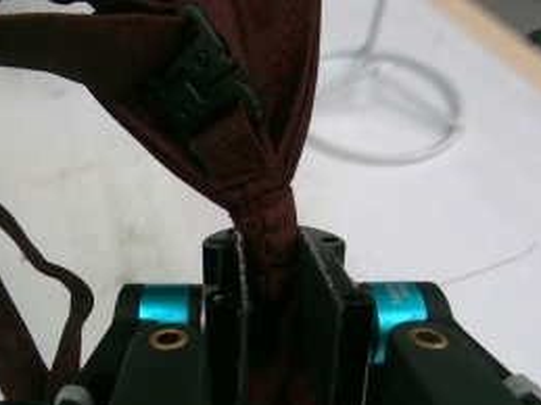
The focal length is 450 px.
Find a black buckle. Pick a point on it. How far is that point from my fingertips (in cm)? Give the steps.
Where the fingertips would meet: pixel (258, 285), depth: about 11.2 cm
Black buckle: pixel (203, 80), depth: about 9.6 cm
Forward = object depth - fingertip depth = 9.6 - 11.2 = -1.6 cm
Right of the fingertips: about -1.3 cm
Down from the fingertips: about -4.5 cm
Straight-line distance = sqrt(forward^2 + right^2 + down^2) = sqrt((-1.6)^2 + (-1.3)^2 + (-4.5)^2) = 4.9 cm
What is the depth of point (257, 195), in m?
0.101
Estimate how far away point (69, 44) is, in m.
0.090
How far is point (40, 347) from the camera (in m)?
0.226
